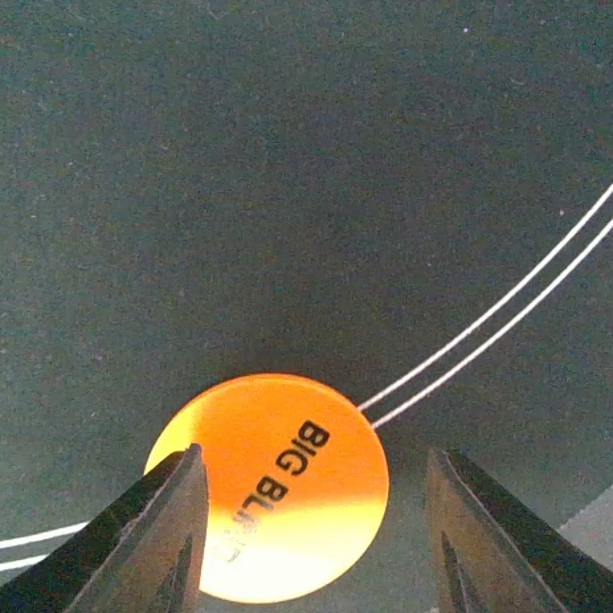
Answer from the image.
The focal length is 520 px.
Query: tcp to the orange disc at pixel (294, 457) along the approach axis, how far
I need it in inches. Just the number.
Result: 0.2
